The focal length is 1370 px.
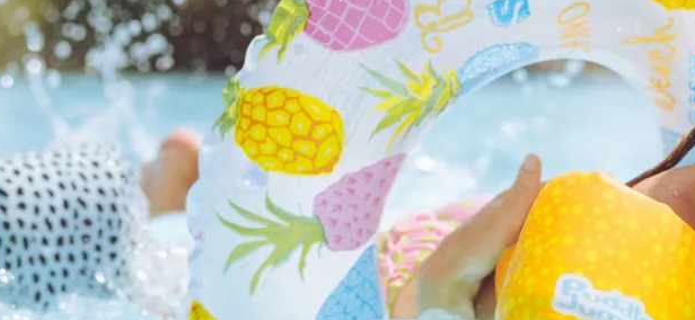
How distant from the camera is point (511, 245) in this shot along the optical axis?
9.79 feet

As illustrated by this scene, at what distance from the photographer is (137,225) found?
425 cm

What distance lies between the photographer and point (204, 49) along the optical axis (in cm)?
1479

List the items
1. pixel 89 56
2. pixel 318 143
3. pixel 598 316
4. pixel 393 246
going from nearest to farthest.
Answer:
pixel 598 316
pixel 318 143
pixel 393 246
pixel 89 56

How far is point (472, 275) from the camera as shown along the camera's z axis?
305cm

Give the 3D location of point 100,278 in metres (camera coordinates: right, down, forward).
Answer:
(-0.73, 0.35, 4.14)

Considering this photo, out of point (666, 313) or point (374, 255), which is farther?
point (374, 255)

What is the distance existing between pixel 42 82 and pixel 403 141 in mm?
11136

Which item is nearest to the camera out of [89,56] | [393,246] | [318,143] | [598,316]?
[598,316]

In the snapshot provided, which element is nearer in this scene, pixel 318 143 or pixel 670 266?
pixel 670 266

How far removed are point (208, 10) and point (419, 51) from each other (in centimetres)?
1250

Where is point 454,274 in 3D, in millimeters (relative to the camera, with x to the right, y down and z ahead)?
(237, 255, 3052)

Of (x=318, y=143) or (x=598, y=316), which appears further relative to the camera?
(x=318, y=143)

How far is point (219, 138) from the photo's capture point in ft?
9.98

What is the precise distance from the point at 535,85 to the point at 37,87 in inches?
189

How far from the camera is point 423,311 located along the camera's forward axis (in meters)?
3.14

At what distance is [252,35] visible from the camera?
1327 cm

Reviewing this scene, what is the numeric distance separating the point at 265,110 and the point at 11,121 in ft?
25.3

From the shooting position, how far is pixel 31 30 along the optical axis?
16.0m

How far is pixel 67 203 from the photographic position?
410cm

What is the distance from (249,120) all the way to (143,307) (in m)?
1.32

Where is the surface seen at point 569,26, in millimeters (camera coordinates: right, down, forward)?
(514, -311, 3163)

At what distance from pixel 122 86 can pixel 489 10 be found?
34.6ft
